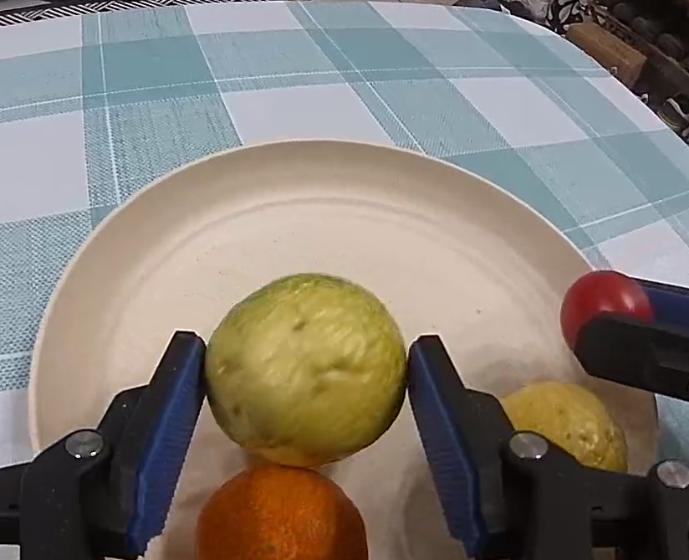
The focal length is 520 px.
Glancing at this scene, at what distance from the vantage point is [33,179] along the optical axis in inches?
7.63

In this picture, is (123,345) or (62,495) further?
(123,345)

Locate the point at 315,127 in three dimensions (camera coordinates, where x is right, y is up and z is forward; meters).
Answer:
(-0.014, 0.077, 0.254)

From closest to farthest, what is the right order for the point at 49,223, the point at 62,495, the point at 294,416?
1. the point at 62,495
2. the point at 294,416
3. the point at 49,223

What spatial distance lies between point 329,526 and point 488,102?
279 mm

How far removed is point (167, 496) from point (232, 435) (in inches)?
0.98

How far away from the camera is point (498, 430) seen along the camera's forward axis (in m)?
0.092

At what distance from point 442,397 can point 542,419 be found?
0.124 ft

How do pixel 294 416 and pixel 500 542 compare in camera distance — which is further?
pixel 294 416

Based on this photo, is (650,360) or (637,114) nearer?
(650,360)

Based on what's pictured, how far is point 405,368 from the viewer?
121 mm

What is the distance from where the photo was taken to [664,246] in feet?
0.836

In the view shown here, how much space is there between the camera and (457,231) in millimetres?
210

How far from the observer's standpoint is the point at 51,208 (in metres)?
0.188

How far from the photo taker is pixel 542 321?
0.638 ft

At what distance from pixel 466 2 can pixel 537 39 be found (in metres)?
1.254

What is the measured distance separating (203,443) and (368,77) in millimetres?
236

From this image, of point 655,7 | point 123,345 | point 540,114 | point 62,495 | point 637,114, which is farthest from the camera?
point 655,7

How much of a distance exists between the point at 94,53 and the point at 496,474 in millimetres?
301

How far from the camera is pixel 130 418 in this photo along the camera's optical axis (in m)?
0.090

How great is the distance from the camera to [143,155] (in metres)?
0.217

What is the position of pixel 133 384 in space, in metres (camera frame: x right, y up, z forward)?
(-0.064, -0.034, 0.147)

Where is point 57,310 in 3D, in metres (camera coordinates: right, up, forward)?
(-0.082, -0.011, 0.132)
